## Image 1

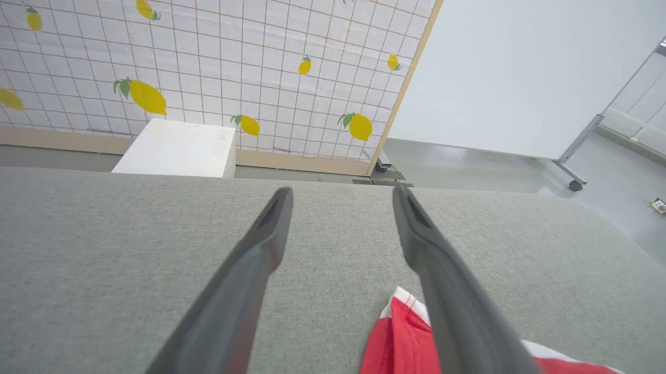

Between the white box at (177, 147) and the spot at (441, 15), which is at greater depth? The spot at (441, 15).
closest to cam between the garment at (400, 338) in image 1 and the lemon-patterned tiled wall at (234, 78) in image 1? The garment.
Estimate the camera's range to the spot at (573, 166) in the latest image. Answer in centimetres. 139 cm.
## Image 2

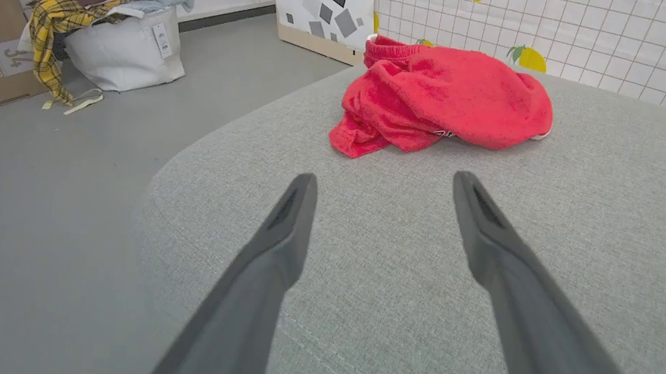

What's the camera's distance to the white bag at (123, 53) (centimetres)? 105 cm.
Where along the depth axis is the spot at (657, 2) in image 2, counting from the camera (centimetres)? 61 cm.
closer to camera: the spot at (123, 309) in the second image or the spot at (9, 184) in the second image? The spot at (123, 309) in the second image.
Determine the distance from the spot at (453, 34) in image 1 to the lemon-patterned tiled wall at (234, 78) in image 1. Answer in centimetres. 67 cm.
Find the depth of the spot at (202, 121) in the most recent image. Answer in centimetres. 101 cm.
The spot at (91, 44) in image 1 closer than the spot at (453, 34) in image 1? Yes.
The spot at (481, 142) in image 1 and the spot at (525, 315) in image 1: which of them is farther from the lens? The spot at (481, 142) in image 1.
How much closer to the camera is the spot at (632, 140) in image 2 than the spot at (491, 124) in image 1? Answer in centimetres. 73 cm.
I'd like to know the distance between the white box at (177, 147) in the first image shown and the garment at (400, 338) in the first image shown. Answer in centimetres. 61 cm.
